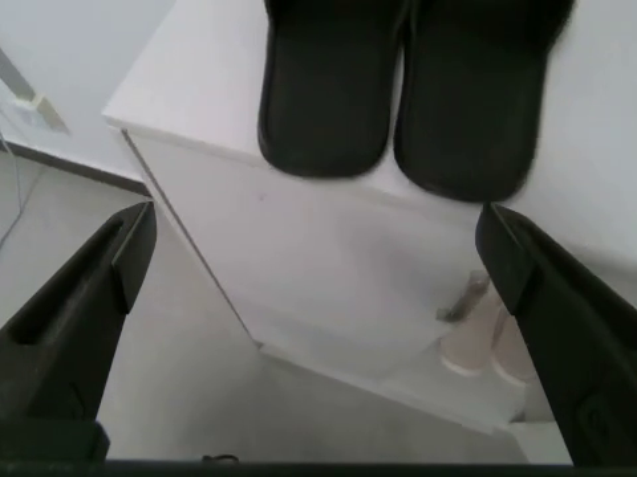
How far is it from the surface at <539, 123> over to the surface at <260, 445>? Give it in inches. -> 39.1 inches
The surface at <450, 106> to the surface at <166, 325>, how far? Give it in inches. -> 40.5 inches
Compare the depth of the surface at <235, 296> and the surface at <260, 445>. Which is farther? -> the surface at <260, 445>
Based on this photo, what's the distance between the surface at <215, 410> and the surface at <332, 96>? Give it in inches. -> 38.3 inches
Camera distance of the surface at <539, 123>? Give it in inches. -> 10.9 inches
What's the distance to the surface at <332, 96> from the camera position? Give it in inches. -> 11.1 inches
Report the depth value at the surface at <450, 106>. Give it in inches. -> 10.7 inches
